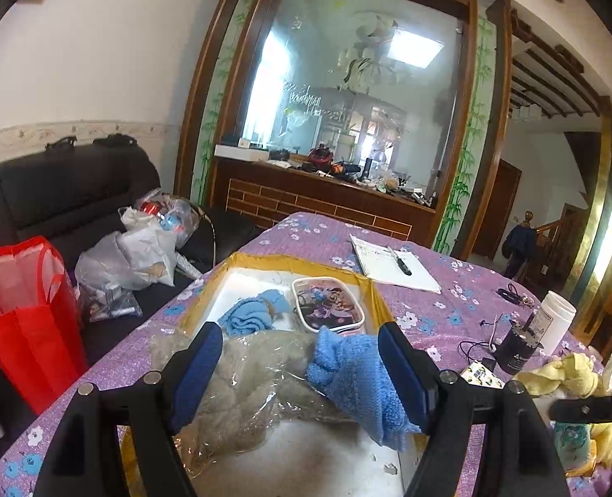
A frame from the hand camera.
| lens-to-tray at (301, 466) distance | 5 inches. |
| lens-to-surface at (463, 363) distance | 10 inches. |
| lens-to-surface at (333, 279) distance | 13 inches. |
